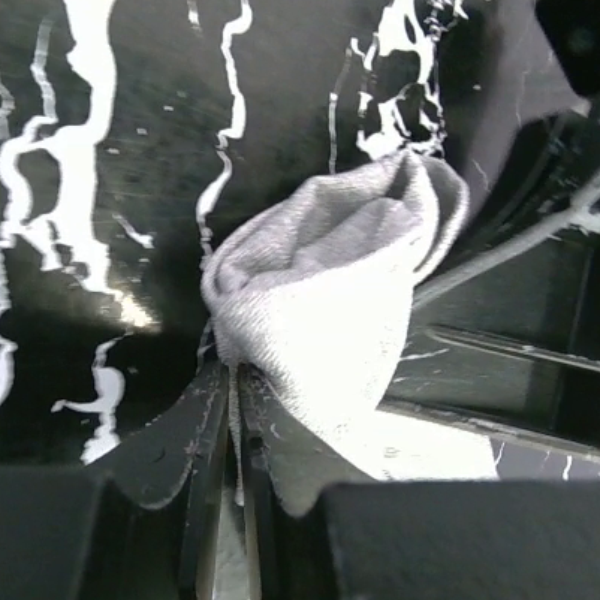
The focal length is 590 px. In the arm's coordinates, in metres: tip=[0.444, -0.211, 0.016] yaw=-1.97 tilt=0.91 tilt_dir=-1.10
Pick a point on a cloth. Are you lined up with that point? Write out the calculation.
Cloth: pixel (310, 286)
Where the gripper would land if lowered vertically: (229, 378)
Gap right in the image ≈ 0.009 m
Gap up in the image ≈ 0.025 m
Image right, in the arm's axes = (cos(yaw), sin(yaw)) = (cos(-1.97), sin(-1.97)) = (-0.389, -0.921)
Image up, in the arm's axes = (-sin(yaw), cos(yaw)) = (0.921, -0.389)
Move = gap right × image right + gap up × image up = 0.009 × (-0.389, -0.921) + 0.025 × (0.921, -0.389) = (0.020, -0.018) m
Target = tip + move = (0.444, -0.211) + (0.020, -0.018) = (0.464, -0.229) m
Length of the move = √(0.020² + (-0.018)²) = 0.027 m
Lined up (within 0.02 m)? 0.027 ≥ 0.02, so no
